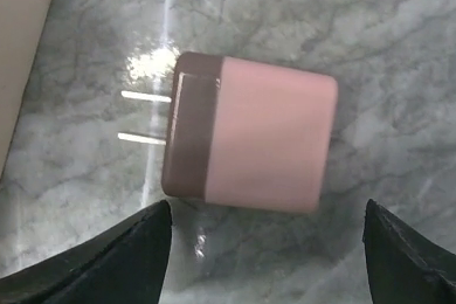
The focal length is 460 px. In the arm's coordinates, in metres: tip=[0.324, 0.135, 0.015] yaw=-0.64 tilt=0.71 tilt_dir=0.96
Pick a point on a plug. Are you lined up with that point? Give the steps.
Plug: at (250, 140)
Where the gripper would land if lowered straight down: (265, 209)
Offset right in the image ≈ -0.002 m
Offset up in the image ≈ 0.027 m
Image right, in the arm's axes = (cos(yaw), sin(yaw)) = (cos(-0.64), sin(-0.64)) = (0.802, -0.597)
Image up, in the arm's axes = (-sin(yaw), cos(yaw)) = (0.597, 0.802)
Move = offset right × image right + offset up × image up = -0.002 × (0.802, -0.597) + 0.027 × (0.597, 0.802) = (0.015, 0.023) m
Goal = tip + move = (0.324, 0.135) + (0.015, 0.023) = (0.339, 0.158) m
Distance to move = √(0.015² + 0.023²) = 0.027 m
Lined up (within 0.02 m)? 0.027 ≥ 0.02, so no
